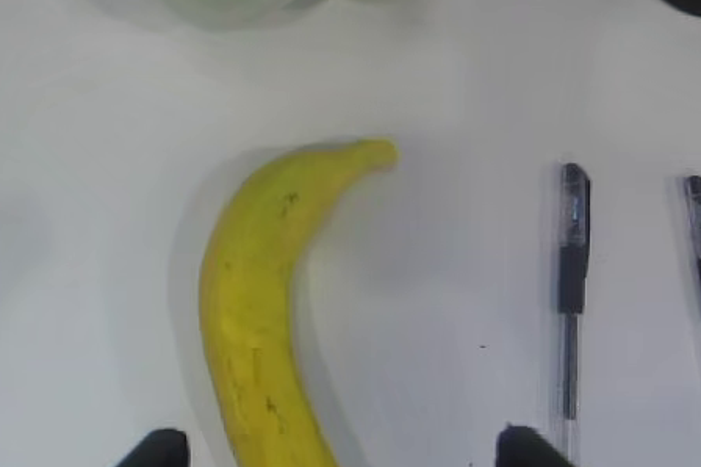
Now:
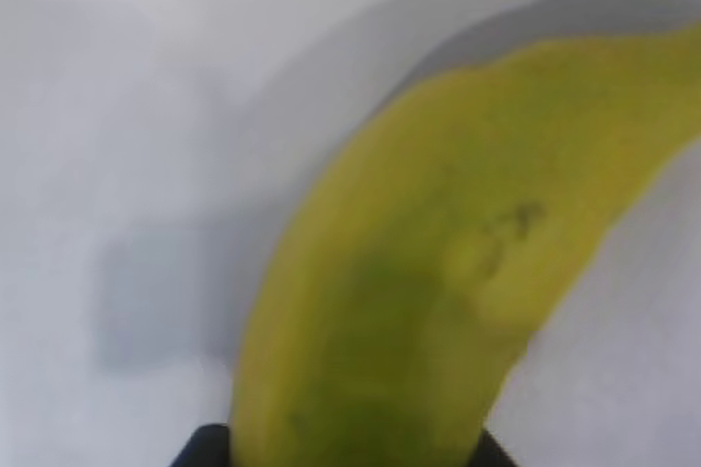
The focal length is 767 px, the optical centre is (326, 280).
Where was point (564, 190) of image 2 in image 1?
[300, 204]
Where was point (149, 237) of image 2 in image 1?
[163, 258]
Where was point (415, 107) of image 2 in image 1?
[254, 189]
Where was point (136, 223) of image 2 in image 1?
[158, 253]
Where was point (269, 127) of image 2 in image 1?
[206, 214]
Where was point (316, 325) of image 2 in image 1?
[231, 246]
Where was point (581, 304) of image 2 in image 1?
[331, 270]
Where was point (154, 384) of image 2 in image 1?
[168, 318]
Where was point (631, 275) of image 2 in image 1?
[348, 257]
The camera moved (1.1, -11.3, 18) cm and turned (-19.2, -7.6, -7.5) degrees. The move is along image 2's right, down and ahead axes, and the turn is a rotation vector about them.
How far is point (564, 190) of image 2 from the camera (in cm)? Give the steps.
Same point in image 1: (300, 204)
Lens distortion: small
With the camera's turn undone = (300, 204) rotated by (19.2, 7.6, 7.5) degrees = (435, -72)
Shift in y = -72 − 190 = -262 px
Pixels from centre = -72 − 280 = -352 px
Depth = (focal length × move down − pixels from centre × move ahead) / shift = (767 × (-11.3) − (-352) × 18) / (-262) = (-8667.1 − (-6336)) / (-262) = -2331.1 / (-262) = 8.9 cm
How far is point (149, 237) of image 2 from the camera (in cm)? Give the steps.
Same point in image 1: (163, 258)
Lens distortion: small
With the camera's turn undone = (163, 258) rotated by (19.2, 7.6, 7.5) degrees = (282, -25)
Shift in y = -25 − 237 = -262 px
Pixels from centre = -25 − 280 = -305 px
Depth = (focal length × move down − pixels from centre × move ahead) / shift = (767 × (-11.3) − (-305) × 18) / (-262) = (-8667.1 − (-5490)) / (-262) = -3177.1 / (-262) = 12.1 cm
